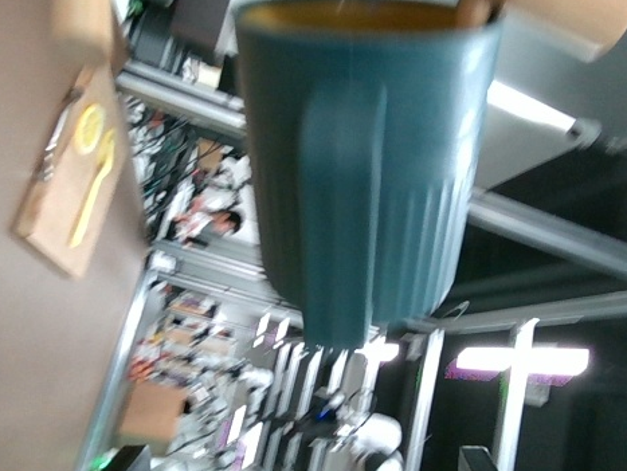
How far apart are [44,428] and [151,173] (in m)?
0.657

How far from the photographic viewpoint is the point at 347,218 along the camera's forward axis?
157 millimetres

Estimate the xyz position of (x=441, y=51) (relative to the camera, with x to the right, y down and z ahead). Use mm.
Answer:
(35, -51, 144)

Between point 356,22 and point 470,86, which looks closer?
point 470,86

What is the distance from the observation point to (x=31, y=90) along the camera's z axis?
0.495 m

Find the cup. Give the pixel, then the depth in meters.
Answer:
[357,159], 0.146 meters

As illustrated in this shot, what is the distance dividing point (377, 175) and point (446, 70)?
3.5 cm

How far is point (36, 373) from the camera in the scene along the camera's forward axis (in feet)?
2.715

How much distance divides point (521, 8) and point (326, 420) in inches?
34.22

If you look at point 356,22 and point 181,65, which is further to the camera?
point 181,65

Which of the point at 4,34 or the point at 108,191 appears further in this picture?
the point at 108,191

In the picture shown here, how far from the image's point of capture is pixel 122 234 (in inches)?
49.27

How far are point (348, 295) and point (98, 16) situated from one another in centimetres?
11.8

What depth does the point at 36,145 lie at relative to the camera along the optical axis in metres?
0.549

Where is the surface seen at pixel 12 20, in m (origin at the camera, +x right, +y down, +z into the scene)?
(-0.233, -0.167, 0.423)

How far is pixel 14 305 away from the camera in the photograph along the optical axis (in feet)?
2.043

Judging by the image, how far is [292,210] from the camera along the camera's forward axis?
166mm

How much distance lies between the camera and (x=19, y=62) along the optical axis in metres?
0.454
